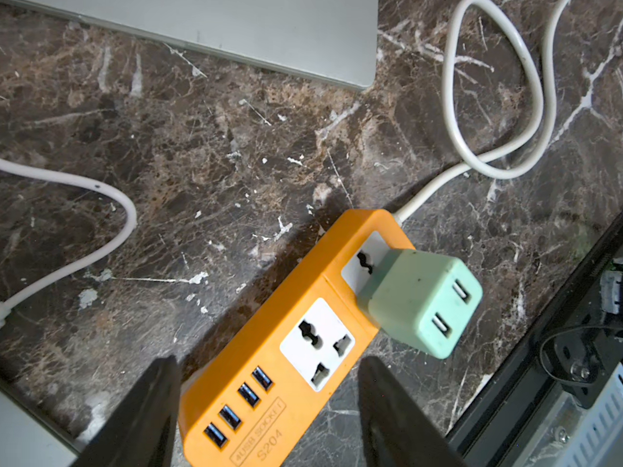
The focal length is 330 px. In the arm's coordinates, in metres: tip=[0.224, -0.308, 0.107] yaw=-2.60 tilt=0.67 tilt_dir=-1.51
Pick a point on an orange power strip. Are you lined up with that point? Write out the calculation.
Orange power strip: pixel (261, 392)
Spot straight below the gripper: (206, 305)
Offset right in the picture ≈ 0.022 m
Offset up in the picture ≈ -0.035 m
Picture right, in the arm's axes = (cos(yaw), sin(yaw)) = (cos(-2.60), sin(-2.60)) = (-0.857, -0.516)
Picture up, in the arm's axes = (-sin(yaw), cos(yaw)) = (0.516, -0.857)
Move = offset right * picture right + offset up * picture up = 0.022 * (-0.857, -0.516) + (-0.035) * (0.516, -0.857) = (-0.037, 0.019) m
Target = tip + move = (0.224, -0.308) + (-0.037, 0.019) = (0.187, -0.289) m
Length of the move = sqrt((-0.037)^2 + 0.019^2) = 0.042 m
Lined up (within 0.02 m)? 0.042 >= 0.02, so no
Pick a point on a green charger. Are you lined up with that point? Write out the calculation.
Green charger: pixel (419, 295)
Spot straight below the gripper: (206, 305)
Offset right in the picture ≈ 0.086 m
Offset up in the picture ≈ 0.011 m
Picture right, in the arm's axes = (cos(yaw), sin(yaw)) = (cos(-2.60), sin(-2.60)) = (-0.857, -0.516)
Picture up, in the arm's axes = (-sin(yaw), cos(yaw)) = (0.516, -0.857)
Move = offset right * picture right + offset up * picture up = 0.086 * (-0.857, -0.516) + 0.011 * (0.516, -0.857) = (-0.068, -0.054) m
Target = tip + move = (0.224, -0.308) + (-0.068, -0.054) = (0.156, -0.362) m
Length of the move = sqrt((-0.068)^2 + (-0.054)^2) = 0.087 m
Lined up (within 0.02 m)? 0.087 >= 0.02, so no
